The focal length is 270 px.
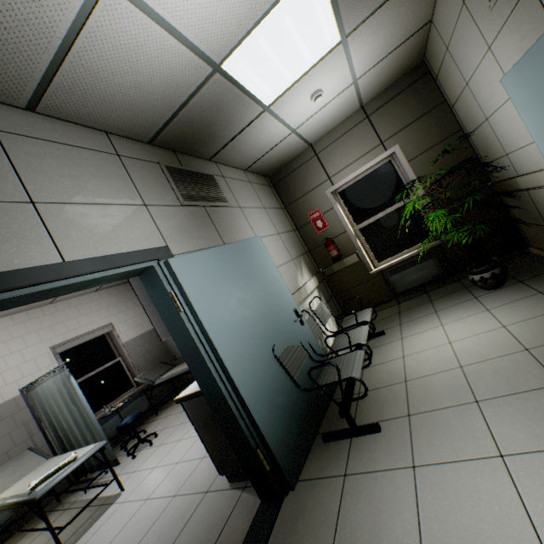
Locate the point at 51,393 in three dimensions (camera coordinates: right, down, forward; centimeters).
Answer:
(-348, 193, 430)

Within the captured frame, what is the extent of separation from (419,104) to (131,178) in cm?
437

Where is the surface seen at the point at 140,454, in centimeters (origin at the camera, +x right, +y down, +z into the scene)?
(-218, 302, 451)

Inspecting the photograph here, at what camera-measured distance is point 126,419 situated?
186 inches

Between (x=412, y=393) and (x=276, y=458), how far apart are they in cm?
133

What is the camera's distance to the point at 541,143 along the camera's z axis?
2141 millimetres

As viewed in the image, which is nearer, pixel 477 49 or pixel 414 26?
pixel 477 49

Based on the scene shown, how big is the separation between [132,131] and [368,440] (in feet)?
11.0

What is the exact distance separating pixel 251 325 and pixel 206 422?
1001mm

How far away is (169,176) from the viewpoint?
2758 mm

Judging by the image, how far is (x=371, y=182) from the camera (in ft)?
16.0

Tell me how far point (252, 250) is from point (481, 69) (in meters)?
3.05

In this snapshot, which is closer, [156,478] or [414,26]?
[414,26]

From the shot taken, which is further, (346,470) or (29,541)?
(29,541)

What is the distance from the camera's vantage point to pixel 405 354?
3.17 m

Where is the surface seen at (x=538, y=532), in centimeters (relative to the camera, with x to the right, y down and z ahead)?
(117, 114, 120)

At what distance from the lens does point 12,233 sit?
4.70ft

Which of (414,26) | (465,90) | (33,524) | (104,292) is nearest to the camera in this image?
(414,26)

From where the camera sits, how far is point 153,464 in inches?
153

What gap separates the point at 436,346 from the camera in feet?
9.81

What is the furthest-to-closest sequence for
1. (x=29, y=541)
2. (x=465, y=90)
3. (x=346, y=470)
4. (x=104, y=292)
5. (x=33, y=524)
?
(x=104, y=292) → (x=33, y=524) → (x=29, y=541) → (x=465, y=90) → (x=346, y=470)

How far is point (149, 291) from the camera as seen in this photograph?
217cm

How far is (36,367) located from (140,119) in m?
5.42
